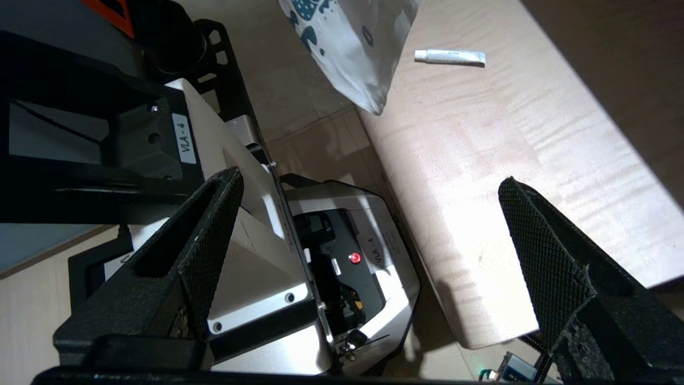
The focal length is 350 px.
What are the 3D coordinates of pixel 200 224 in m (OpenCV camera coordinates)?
(-0.039, 0.008, 0.093)

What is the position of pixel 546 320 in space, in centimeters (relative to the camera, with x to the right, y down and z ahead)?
(5.4, 3.3, 9.1)

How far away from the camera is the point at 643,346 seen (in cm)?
6.3

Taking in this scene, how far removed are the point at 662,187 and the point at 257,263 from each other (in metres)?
0.37

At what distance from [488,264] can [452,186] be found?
80 millimetres

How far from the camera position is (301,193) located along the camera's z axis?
0.94 metres

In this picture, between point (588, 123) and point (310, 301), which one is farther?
point (310, 301)

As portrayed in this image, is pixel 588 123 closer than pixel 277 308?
Yes

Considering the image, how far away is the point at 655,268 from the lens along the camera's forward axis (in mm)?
282

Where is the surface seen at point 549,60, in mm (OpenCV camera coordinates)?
(218, -140, 363)

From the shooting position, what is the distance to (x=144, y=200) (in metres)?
0.20

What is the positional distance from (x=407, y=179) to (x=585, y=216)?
0.16m

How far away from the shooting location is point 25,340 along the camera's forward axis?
1.18 m

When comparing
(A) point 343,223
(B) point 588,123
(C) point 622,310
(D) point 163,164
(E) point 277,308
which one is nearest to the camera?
(C) point 622,310

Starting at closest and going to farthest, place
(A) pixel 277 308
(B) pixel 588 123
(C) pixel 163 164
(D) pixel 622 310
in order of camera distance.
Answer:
(D) pixel 622 310 < (C) pixel 163 164 < (B) pixel 588 123 < (A) pixel 277 308

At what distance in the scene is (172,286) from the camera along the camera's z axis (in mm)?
73

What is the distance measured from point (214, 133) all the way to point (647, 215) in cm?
38.2

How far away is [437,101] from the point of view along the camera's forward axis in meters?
0.37

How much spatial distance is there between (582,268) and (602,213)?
284 millimetres

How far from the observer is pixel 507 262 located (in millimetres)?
302

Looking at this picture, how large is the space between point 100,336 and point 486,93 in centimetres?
38.2

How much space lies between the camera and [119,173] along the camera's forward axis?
191mm

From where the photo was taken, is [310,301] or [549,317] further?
[310,301]
